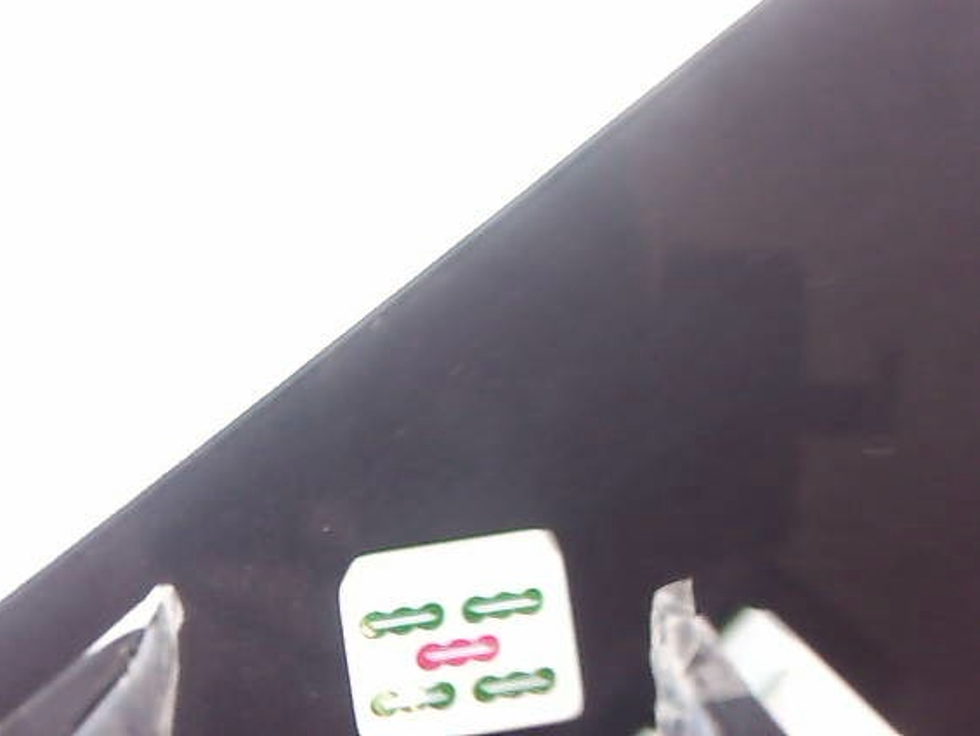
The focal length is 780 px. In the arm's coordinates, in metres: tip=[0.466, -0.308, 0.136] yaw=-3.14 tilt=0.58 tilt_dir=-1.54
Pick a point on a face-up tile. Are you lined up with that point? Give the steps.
Face-up tile: at (462, 655)
Spot straight below the gripper: (451, 513)
Error right in the image ≈ 0.004 m
Error up in the image ≈ -0.024 m
Image right, in the arm's axes = (cos(yaw), sin(yaw)) = (cos(-3.14), sin(-3.14)) = (-1.000, -0.002)
Image up, in the arm's axes = (-sin(yaw), cos(yaw)) = (0.002, -1.000)
Move = error right × image right + error up × image up = 0.004 × (-1.000, -0.002) + (-0.024) × (0.002, -1.000) = (-0.004, 0.024) m
Target = tip + move = (0.466, -0.308) + (-0.004, 0.024) = (0.462, -0.284) m
Length of the move = √((-0.004)² + 0.024²) = 0.024 m
Lined up (within 0.02 m)? 0.024 ≥ 0.02, so no
